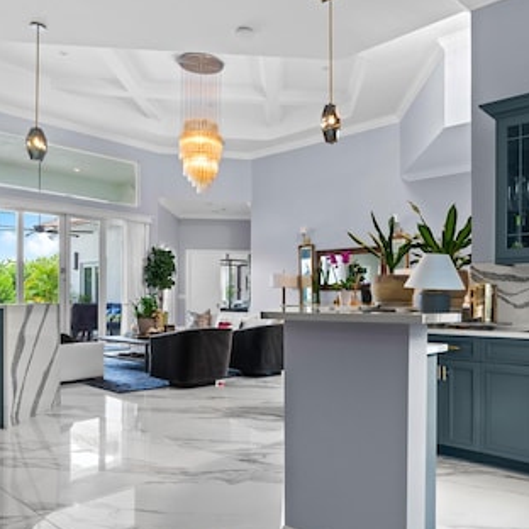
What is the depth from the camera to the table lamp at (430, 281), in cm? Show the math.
Edges: (404, 286), (465, 286)
True span parallel to the image plane ≈ 22.4 cm
Span in the image = 465 − 404 = 61 px
Focal length ≈ 610 px
Distance from the camera = focal length × true span ÷ span in the image = 610 × 22.4 ÷ 61 = 224.0 cm
